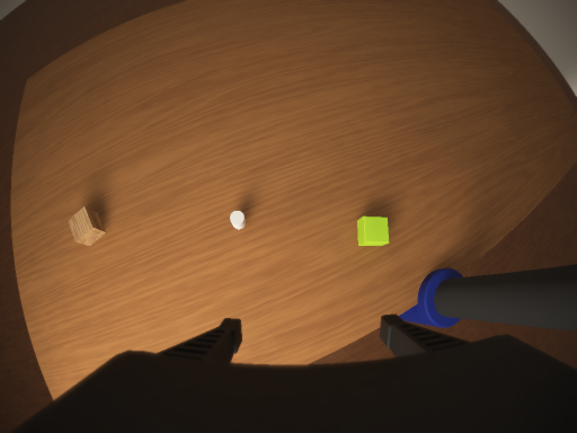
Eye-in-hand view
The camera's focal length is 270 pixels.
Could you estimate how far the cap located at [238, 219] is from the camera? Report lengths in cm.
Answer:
32.5 cm.
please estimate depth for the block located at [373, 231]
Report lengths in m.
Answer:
0.338 m.
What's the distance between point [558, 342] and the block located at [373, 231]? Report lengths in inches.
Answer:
77.1 in.
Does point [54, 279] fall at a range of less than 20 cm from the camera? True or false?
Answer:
False.
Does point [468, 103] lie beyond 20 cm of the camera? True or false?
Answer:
True.
